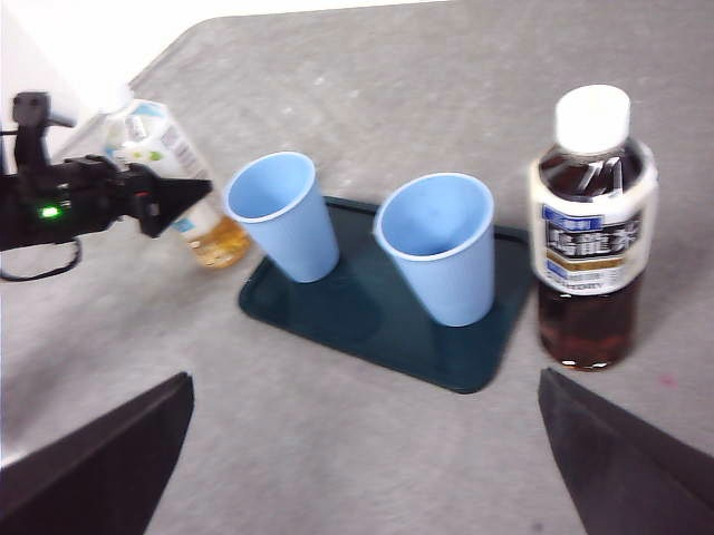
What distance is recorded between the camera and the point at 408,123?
1.970 feet

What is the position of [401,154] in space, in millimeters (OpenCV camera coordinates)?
(40, -127, 570)

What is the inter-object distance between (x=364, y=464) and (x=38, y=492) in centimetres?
32.3

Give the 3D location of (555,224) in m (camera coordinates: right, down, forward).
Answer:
(0.098, -0.021, 0.262)

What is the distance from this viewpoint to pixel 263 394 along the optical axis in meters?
0.434

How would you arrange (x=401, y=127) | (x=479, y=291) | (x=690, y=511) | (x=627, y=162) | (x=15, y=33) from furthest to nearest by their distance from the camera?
(x=15, y=33), (x=401, y=127), (x=479, y=291), (x=627, y=162), (x=690, y=511)

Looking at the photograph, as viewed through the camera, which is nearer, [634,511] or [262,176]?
[634,511]

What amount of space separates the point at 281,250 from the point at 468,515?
254 millimetres

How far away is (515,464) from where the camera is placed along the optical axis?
1.124 feet

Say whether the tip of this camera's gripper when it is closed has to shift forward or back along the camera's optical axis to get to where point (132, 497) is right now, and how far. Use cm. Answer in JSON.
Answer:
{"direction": "back", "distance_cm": 2.6}

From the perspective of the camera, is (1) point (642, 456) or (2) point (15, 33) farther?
(2) point (15, 33)

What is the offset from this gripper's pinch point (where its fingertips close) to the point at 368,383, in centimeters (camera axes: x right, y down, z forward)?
(0.1, 6.7, 28.7)

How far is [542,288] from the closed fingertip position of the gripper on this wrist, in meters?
0.228

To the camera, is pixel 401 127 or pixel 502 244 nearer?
pixel 502 244

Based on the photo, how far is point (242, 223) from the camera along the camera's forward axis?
421mm

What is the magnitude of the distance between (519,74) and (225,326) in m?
0.438

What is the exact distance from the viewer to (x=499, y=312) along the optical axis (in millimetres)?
411

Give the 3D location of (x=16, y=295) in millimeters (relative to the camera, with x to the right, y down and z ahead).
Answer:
(-430, 37, 621)

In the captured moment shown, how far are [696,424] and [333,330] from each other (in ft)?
0.907

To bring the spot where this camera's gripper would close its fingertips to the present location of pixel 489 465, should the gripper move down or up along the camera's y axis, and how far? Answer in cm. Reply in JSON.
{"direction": "down", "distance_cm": 10.8}

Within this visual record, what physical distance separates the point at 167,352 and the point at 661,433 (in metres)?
0.477

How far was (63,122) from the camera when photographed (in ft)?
1.367

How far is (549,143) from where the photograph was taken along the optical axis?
514 mm

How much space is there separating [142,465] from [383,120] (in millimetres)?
566

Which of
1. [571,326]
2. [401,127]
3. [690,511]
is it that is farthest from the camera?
[401,127]

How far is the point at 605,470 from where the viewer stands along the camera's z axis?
0.094 meters

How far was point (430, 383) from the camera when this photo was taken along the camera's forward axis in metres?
0.394
